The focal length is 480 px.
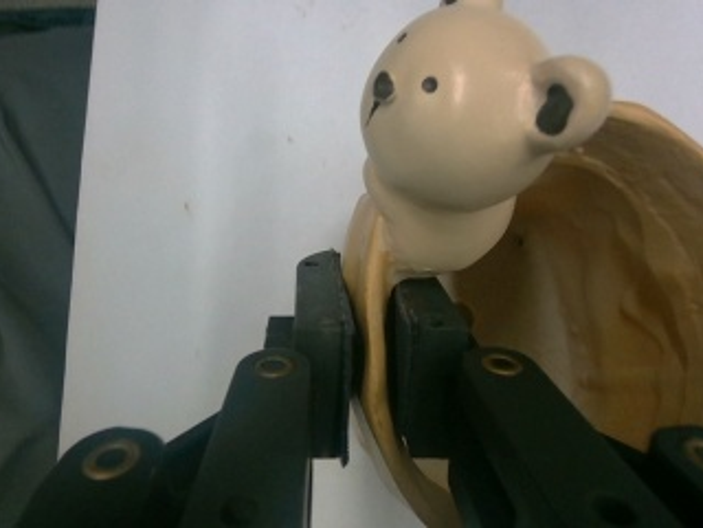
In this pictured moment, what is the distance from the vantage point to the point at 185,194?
0.517 feet

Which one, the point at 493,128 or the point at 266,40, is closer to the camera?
the point at 493,128

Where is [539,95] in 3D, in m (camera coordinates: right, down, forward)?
(0.024, -0.022, 0.064)

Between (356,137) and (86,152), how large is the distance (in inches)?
3.71

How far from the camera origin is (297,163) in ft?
0.53

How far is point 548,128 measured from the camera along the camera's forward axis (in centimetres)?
6.4

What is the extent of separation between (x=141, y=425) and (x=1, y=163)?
0.16m

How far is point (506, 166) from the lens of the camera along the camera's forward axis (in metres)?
0.07

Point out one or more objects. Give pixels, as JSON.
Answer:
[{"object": "tan wooden bowl", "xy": [642, 298]}]

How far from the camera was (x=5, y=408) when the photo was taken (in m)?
0.20

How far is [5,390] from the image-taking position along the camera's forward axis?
0.20m

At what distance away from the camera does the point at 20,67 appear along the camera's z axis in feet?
0.74

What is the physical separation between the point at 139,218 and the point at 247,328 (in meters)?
0.05

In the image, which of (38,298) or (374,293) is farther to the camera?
(38,298)

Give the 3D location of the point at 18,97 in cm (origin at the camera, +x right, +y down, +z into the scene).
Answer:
(-16.4, -8.2, 22.2)

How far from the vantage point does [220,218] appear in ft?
0.51

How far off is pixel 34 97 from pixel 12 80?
15 mm

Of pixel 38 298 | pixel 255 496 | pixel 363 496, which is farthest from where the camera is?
pixel 38 298
